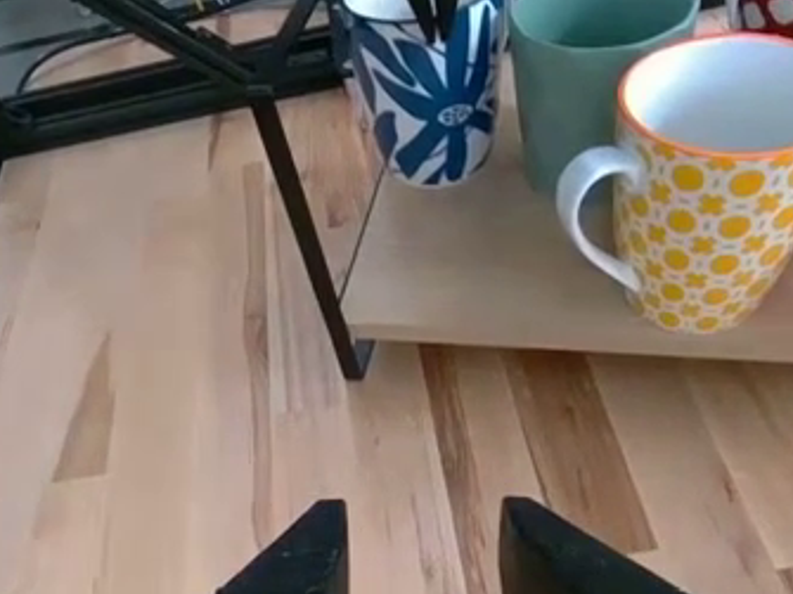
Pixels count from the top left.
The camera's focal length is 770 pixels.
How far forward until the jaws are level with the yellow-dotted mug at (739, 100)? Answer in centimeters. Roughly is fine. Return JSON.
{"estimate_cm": 24}
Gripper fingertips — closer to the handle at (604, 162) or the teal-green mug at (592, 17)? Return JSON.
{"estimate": "handle"}
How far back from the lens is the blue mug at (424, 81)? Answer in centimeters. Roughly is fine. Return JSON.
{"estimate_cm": 40}
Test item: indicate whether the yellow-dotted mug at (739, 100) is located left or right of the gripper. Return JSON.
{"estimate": "right"}
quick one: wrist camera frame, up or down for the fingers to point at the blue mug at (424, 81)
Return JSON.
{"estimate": "up"}
